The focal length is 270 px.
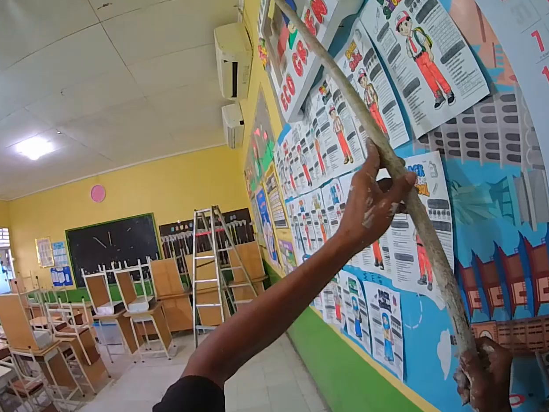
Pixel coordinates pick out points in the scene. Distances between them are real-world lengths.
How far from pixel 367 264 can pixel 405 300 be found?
0.202 meters

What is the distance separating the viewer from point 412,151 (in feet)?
1.533

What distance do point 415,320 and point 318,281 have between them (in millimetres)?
394

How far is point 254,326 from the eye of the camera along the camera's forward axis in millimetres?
312

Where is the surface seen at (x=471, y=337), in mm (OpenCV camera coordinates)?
(260, 180, 256)

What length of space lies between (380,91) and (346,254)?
36.9 cm

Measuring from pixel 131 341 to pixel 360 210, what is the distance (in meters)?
4.967

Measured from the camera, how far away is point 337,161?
803 millimetres

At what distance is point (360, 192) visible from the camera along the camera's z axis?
0.323 metres

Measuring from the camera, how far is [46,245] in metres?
5.720

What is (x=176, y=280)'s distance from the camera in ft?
16.169

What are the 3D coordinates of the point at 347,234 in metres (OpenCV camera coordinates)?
(0.087, 0.035, 0.315)

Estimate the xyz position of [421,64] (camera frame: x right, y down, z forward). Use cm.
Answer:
(24.2, -22.4, 34.7)

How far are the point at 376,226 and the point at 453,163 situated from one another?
0.630ft

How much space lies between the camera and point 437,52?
303 mm

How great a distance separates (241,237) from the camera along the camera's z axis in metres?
5.503

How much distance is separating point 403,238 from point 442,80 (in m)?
0.342

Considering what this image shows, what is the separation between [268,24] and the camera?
1115 mm
